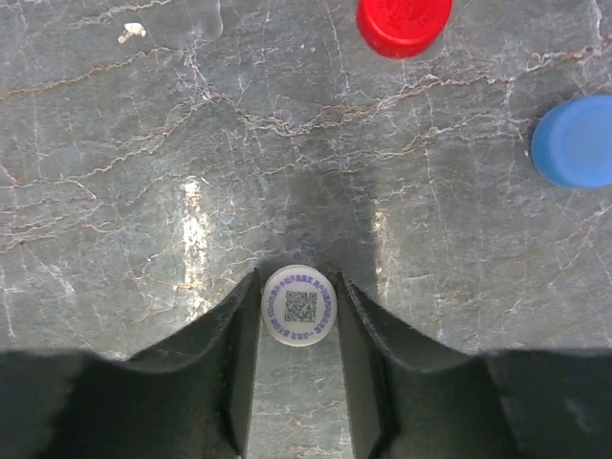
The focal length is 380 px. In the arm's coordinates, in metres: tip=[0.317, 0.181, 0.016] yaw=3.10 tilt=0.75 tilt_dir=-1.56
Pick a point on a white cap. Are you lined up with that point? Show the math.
White cap: at (301, 308)
Spot straight below the gripper: (299, 282)
Gap right in the picture ≈ 0.001 m
Gap up in the picture ≈ -0.008 m
Picture right, in the arm's axes = (cos(yaw), sin(yaw)) = (cos(3.10), sin(3.10)) = (-0.999, 0.042)
Picture up, in the arm's axes = (-sin(yaw), cos(yaw)) = (-0.042, -0.999)
Move = gap right × picture right + gap up × picture up = 0.001 × (-0.999, 0.042) + (-0.008) × (-0.042, -0.999) = (-0.001, 0.008) m
Target = tip + move = (0.317, 0.181) + (-0.001, 0.008) = (0.316, 0.189) m
Length of the move = √((-0.001)² + 0.008²) = 0.008 m
Lined up (within 0.02 m)? 0.008 < 0.02, so yes
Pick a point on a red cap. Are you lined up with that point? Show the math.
Red cap: at (404, 21)
Spot straight below the gripper: (299, 282)
Gap right in the picture ≈ 0.038 m
Gap up in the picture ≈ 0.094 m
Picture right, in the arm's axes = (cos(yaw), sin(yaw)) = (cos(3.10), sin(3.10)) = (-0.999, 0.042)
Picture up, in the arm's axes = (-sin(yaw), cos(yaw)) = (-0.042, -0.999)
Move = gap right × picture right + gap up × picture up = 0.038 × (-0.999, 0.042) + 0.094 × (-0.042, -0.999) = (-0.042, -0.092) m
Target = tip + move = (0.317, 0.181) + (-0.042, -0.092) = (0.275, 0.089) m
Length of the move = √((-0.042)² + (-0.092)²) = 0.101 m
Lined up (within 0.02 m)? 0.101 ≥ 0.02, so no
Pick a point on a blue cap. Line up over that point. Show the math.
Blue cap: at (578, 142)
Spot straight below the gripper: (299, 282)
Gap right in the picture ≈ 0.101 m
Gap up in the picture ≈ 0.053 m
Picture right, in the arm's axes = (cos(yaw), sin(yaw)) = (cos(3.10), sin(3.10)) = (-0.999, 0.042)
Picture up, in the arm's axes = (-sin(yaw), cos(yaw)) = (-0.042, -0.999)
Move = gap right × picture right + gap up × picture up = 0.101 × (-0.999, 0.042) + 0.053 × (-0.042, -0.999) = (-0.103, -0.049) m
Target = tip + move = (0.317, 0.181) + (-0.103, -0.049) = (0.214, 0.132) m
Length of the move = √((-0.103)² + (-0.049)²) = 0.114 m
Lined up already (within 0.02 m)? 0.114 ≥ 0.02, so no
